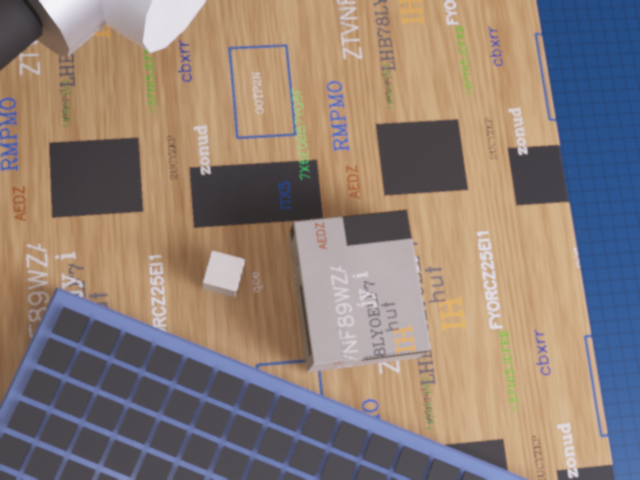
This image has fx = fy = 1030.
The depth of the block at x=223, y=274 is 59.7 cm.
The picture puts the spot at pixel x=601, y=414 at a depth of 62.2 cm.
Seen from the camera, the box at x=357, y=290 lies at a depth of 58.7 cm.
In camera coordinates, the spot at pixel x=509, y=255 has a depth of 64.0 cm.
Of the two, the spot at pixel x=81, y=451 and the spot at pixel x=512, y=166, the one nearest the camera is the spot at pixel x=81, y=451.
